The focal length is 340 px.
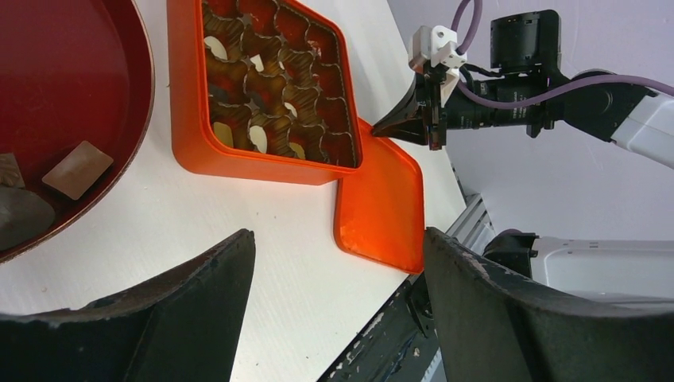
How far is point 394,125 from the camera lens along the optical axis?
1.497 ft

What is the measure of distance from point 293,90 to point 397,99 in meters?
0.287

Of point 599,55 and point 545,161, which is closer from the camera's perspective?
point 599,55

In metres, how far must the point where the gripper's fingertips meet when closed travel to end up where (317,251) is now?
0.231

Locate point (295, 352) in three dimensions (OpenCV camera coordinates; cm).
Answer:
(-4.5, 15.1, 32.3)

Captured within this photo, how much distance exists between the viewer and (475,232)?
70.5 centimetres

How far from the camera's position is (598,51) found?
581mm

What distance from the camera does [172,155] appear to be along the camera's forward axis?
0.282 meters

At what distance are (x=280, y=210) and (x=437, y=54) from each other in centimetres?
21.7

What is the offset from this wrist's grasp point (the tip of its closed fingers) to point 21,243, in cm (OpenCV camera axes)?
(-17.3, 1.0, 3.7)

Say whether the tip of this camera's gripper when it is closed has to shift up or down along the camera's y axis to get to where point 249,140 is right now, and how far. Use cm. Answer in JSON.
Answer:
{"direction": "up", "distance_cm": 6.3}

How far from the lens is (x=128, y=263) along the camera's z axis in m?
0.239

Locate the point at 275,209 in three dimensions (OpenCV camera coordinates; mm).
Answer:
(-67, 17, 346)

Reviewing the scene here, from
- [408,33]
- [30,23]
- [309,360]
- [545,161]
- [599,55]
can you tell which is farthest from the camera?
[408,33]

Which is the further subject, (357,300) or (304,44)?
(357,300)

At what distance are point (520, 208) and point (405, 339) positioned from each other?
0.450 m

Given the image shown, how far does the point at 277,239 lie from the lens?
340 mm

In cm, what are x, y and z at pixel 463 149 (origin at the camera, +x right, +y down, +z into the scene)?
(27.1, -9.6, 76.6)

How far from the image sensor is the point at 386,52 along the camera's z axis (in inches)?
23.91

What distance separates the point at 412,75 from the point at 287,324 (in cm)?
52.6

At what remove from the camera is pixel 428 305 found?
0.482 metres

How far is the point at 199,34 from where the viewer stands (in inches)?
10.28

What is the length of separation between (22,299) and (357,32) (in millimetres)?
521

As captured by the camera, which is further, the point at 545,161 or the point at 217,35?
the point at 545,161

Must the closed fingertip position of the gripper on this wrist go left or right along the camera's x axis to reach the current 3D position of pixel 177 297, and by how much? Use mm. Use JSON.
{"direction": "left", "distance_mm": 36}

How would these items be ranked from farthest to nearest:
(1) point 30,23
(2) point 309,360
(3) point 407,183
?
(3) point 407,183 → (2) point 309,360 → (1) point 30,23

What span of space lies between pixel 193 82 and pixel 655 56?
688 mm
